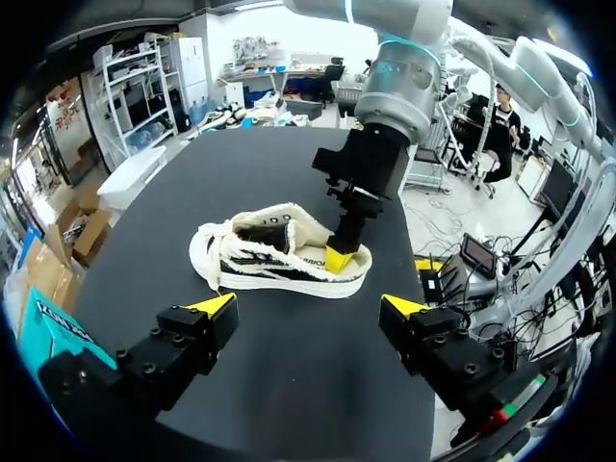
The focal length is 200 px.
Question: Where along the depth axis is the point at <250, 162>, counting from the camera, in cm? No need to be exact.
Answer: Close to 51 centimetres.

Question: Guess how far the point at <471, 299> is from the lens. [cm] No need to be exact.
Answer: The camera is 76 centimetres from the point at <471, 299>.

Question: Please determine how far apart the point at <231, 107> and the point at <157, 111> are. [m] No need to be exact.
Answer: roughly 2.19 metres

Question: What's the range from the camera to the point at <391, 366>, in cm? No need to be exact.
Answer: 20 centimetres.

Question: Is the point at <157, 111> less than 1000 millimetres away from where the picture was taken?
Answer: Nope.

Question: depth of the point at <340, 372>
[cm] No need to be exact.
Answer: Around 20 centimetres.

